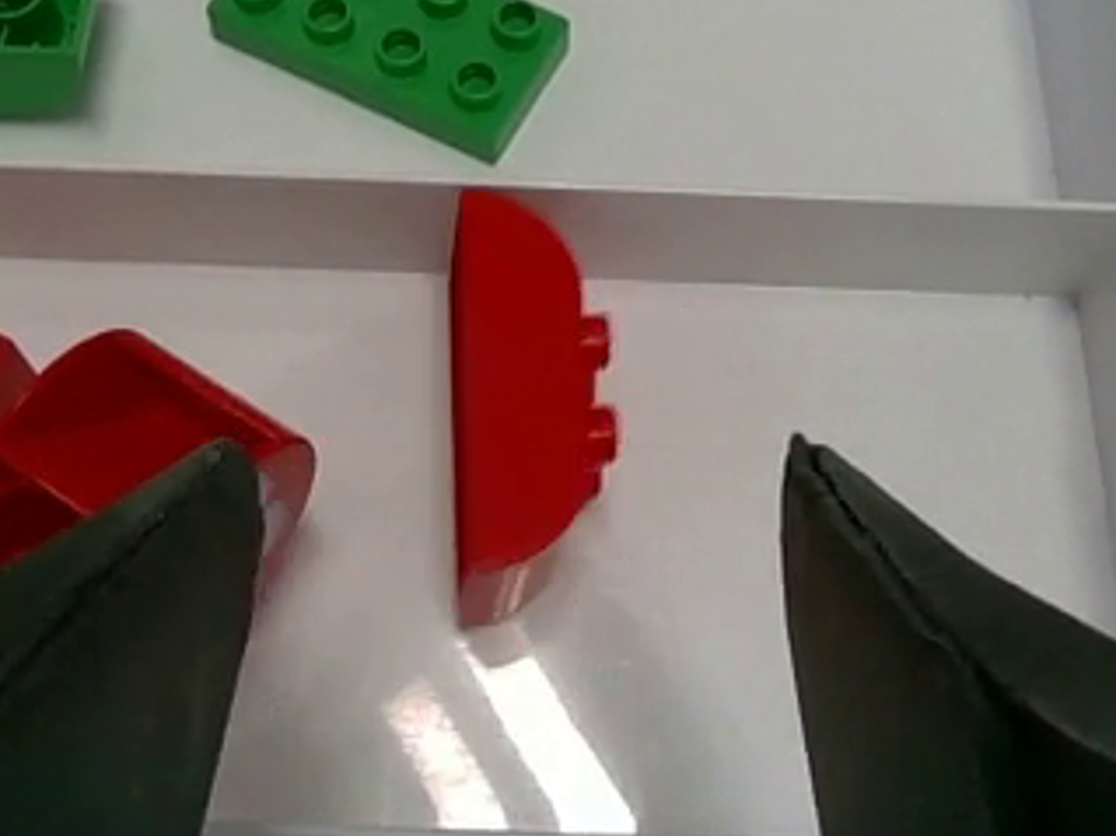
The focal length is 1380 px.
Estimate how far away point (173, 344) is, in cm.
24.4
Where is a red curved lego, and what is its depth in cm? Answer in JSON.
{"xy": [540, 442], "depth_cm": 20.4}
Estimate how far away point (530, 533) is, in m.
0.20
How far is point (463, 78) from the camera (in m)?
0.26
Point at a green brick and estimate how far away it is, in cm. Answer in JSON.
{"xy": [337, 5], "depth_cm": 26.5}
